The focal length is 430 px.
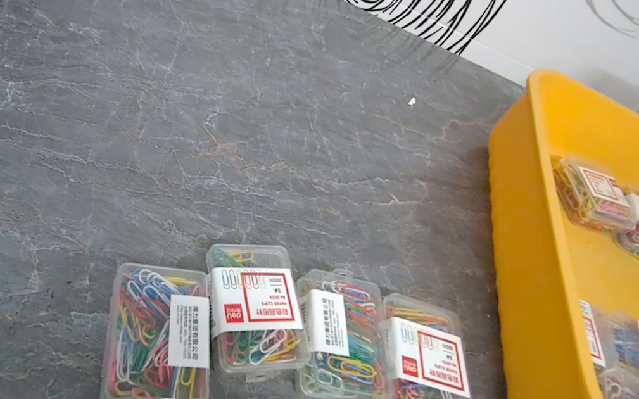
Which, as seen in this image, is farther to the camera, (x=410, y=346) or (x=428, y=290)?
(x=428, y=290)

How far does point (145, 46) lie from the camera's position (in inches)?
13.44

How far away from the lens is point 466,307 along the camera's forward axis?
34.7cm

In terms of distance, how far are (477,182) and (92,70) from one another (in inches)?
14.00

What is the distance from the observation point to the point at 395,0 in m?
0.580

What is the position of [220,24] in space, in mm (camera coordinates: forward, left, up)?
(405, 97, 156)

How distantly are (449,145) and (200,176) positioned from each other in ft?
0.874

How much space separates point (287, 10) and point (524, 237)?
0.306 meters

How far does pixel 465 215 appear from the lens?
1.341 feet

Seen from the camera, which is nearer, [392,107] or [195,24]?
[195,24]

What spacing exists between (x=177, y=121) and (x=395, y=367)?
8.53 inches

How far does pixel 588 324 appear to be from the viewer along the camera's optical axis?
0.345 m

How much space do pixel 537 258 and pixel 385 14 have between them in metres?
0.379

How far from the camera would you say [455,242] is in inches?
15.06

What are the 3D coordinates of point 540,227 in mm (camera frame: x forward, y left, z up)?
(330, -143, -19)

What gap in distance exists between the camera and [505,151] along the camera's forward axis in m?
0.433

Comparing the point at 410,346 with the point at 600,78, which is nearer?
the point at 410,346

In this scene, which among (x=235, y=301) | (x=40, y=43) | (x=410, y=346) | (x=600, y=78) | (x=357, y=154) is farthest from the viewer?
(x=600, y=78)

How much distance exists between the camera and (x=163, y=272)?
0.216 metres

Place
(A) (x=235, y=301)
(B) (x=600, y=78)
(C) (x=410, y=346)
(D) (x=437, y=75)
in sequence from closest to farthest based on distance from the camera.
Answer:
(A) (x=235, y=301) < (C) (x=410, y=346) < (D) (x=437, y=75) < (B) (x=600, y=78)

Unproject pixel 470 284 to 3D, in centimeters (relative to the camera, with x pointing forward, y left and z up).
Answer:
(36.2, -11.0, -6.3)

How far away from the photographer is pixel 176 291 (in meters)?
0.213

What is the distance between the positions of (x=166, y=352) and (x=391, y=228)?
21.1cm
